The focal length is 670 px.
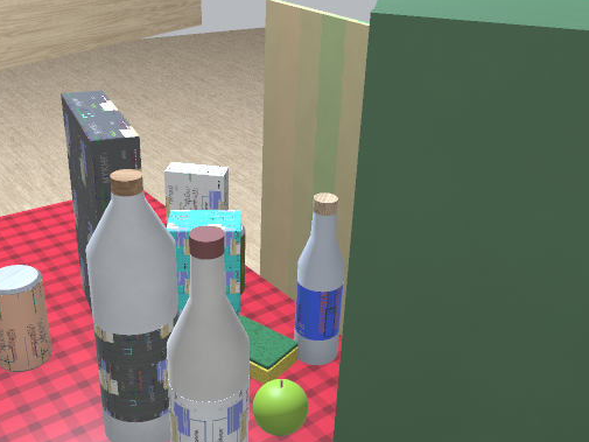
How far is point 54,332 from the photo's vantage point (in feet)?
3.080

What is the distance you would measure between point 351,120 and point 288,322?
0.493 metres

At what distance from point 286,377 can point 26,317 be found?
32.8 cm

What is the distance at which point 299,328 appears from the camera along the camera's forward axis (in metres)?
0.884

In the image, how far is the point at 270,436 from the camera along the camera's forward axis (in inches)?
30.67

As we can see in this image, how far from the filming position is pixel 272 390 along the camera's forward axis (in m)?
0.764

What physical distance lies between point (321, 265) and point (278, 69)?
29.03 inches

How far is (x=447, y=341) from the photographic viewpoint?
292mm

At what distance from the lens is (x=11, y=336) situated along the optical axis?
835 mm

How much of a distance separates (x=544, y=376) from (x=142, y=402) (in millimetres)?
528

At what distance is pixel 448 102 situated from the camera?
9.69 inches

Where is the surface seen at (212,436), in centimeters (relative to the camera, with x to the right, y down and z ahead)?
(-7.5, 19.9, 62.9)

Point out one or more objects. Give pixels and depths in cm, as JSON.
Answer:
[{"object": "can", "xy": [18, 317], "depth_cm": 82.5}, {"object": "bottle", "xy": [133, 314], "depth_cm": 67.5}]

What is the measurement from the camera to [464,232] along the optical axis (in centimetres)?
26.8

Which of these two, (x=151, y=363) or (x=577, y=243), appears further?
(x=151, y=363)

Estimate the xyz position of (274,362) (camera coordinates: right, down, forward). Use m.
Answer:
(-0.024, 0.177, 0.850)
